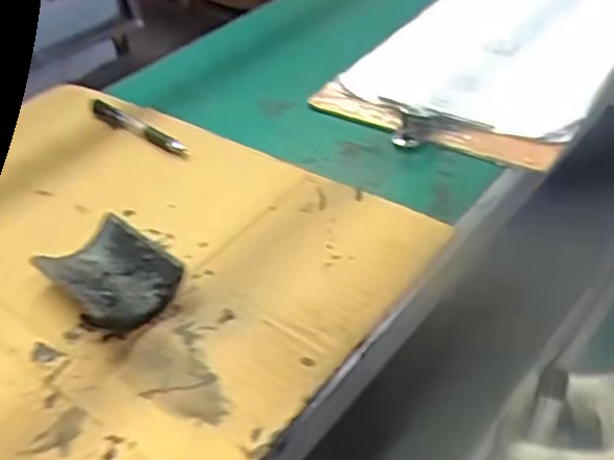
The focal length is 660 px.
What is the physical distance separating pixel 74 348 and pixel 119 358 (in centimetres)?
3.2

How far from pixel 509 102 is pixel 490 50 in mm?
151

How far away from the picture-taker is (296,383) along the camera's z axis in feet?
1.242

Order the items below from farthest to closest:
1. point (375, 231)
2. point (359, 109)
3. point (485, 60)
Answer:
point (485, 60) > point (359, 109) > point (375, 231)

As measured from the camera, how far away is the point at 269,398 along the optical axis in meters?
0.372

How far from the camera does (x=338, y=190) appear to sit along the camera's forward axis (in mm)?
518

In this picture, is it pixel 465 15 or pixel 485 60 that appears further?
pixel 485 60

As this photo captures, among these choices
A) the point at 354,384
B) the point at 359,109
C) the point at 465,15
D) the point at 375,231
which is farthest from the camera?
the point at 465,15

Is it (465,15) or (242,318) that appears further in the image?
(465,15)

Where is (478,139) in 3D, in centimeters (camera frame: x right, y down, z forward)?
(14.4, -7.6, 55.5)

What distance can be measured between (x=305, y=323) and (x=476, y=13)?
72.0 centimetres

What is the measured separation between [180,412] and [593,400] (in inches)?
8.85

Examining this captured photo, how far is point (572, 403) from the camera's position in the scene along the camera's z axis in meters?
0.354

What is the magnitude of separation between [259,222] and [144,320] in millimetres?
125

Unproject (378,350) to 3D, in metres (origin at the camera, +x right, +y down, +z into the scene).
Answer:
(0.046, 0.077, 0.423)

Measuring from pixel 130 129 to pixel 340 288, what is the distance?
0.308 m

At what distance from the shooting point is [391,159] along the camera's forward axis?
568 mm

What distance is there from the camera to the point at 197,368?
39.0cm

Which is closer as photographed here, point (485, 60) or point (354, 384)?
point (354, 384)

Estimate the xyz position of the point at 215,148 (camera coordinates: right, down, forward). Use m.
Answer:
(-0.081, -0.073, 0.588)

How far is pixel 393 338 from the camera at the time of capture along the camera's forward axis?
427 millimetres

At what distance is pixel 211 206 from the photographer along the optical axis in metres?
0.522

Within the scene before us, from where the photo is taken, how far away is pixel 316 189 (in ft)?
1.724
